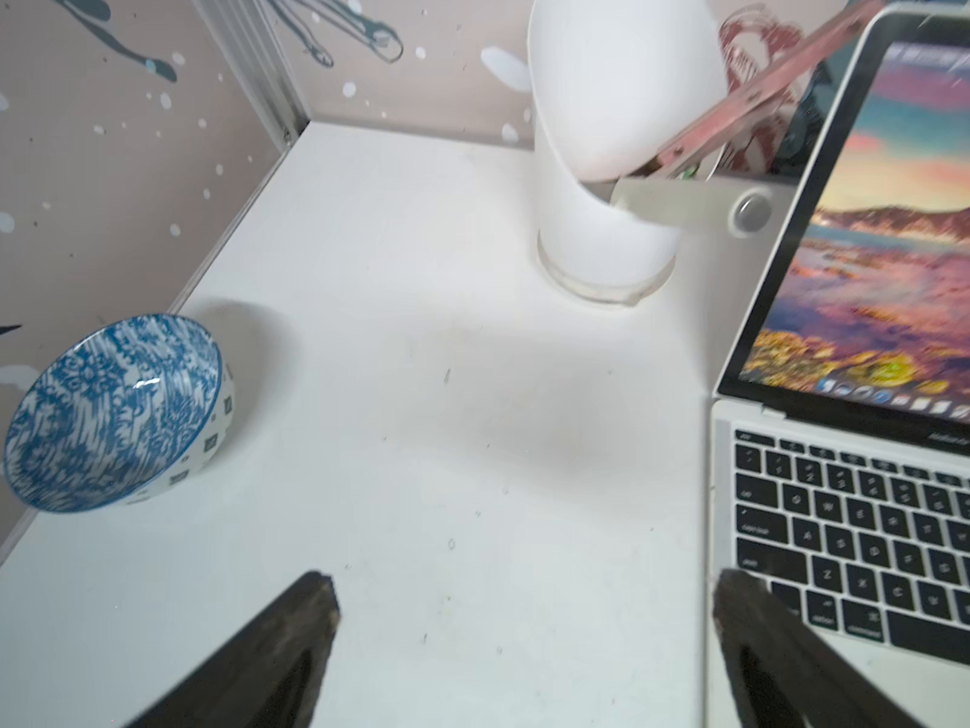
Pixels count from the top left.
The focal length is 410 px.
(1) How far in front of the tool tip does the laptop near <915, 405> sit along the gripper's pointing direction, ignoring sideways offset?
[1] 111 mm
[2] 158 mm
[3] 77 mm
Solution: [2]
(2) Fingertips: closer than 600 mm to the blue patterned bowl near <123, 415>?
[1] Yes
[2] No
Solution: [1]
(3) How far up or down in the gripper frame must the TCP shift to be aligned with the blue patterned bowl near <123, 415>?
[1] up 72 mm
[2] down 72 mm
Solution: [2]
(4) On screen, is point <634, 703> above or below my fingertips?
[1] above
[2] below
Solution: [2]
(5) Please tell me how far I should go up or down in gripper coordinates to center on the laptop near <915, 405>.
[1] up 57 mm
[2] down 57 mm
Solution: [2]
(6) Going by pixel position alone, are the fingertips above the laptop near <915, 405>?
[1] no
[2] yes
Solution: [1]
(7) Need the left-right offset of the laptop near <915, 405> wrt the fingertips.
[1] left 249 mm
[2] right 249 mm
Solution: [2]
